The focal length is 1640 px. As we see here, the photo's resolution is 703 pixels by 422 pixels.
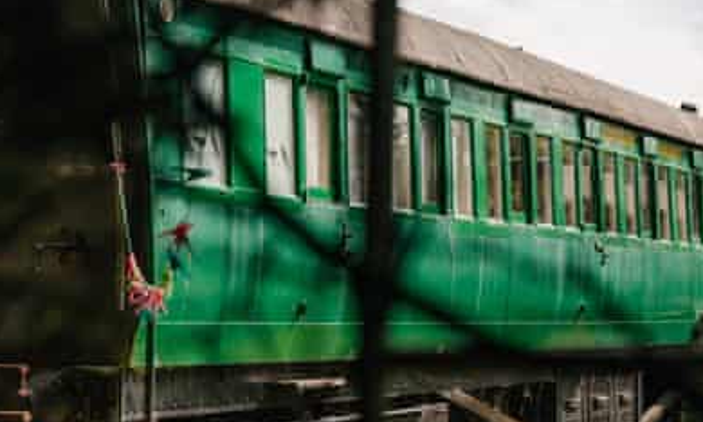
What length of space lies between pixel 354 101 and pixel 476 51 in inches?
81.0

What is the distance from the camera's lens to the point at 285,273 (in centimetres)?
1029

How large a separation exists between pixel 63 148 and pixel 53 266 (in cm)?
749

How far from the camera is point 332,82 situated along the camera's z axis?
10.6 m

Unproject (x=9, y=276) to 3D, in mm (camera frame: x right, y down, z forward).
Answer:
(-323, 62, 1582)

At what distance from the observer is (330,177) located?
10.5 metres

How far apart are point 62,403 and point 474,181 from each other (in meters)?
4.27

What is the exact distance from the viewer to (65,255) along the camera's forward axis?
903 centimetres

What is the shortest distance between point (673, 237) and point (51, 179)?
49.9ft

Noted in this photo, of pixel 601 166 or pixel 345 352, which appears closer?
pixel 345 352

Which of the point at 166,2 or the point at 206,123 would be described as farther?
the point at 166,2

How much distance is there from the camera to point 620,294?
576 inches

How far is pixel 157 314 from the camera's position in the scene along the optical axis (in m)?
9.14

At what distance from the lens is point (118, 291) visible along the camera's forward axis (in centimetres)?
911

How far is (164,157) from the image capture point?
31.0ft

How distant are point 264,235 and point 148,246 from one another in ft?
3.52

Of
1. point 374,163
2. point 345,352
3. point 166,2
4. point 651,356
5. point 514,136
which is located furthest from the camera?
point 514,136

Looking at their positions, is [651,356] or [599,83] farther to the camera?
[599,83]

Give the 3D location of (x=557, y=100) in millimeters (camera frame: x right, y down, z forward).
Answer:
(1730, -930, 13646)

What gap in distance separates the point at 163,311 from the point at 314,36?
225 centimetres

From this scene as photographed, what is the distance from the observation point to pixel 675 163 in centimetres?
1654

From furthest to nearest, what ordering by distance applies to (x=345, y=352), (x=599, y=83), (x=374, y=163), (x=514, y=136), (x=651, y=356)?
(x=599, y=83) > (x=514, y=136) > (x=345, y=352) > (x=374, y=163) > (x=651, y=356)

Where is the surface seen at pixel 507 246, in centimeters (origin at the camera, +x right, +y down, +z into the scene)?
(121, 27, 1266)
